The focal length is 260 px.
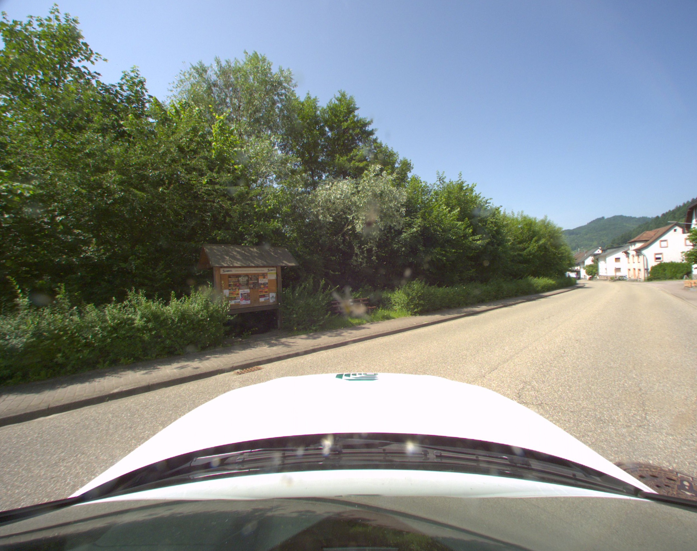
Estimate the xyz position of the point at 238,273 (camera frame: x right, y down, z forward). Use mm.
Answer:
(-3396, -7, 7701)

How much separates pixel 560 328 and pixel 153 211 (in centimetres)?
1203

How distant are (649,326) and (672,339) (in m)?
2.20

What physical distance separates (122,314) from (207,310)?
59.6 inches

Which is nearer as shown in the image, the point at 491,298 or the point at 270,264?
the point at 270,264

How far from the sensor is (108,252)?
21.8ft

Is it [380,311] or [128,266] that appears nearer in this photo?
[128,266]

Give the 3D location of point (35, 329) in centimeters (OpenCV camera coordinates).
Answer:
(-518, 90, 424)

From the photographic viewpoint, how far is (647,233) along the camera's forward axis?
197 ft

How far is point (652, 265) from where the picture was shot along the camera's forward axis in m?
56.1

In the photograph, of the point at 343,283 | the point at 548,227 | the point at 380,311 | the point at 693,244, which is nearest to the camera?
the point at 380,311

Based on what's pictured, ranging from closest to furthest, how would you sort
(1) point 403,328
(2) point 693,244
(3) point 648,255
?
1. (1) point 403,328
2. (2) point 693,244
3. (3) point 648,255

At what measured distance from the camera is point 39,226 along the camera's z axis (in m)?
5.88

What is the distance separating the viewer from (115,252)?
731 cm

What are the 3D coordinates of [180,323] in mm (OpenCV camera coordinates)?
(-3677, 1046, 5550)

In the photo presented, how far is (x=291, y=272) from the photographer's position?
12.6 m

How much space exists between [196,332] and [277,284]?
3031 mm

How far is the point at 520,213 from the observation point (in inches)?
1292

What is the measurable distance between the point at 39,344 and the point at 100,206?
3.28 m

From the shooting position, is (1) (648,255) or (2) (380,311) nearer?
(2) (380,311)

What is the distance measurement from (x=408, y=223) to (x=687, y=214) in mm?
43169

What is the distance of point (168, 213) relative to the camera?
7.34 meters

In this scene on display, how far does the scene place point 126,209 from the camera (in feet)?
23.9
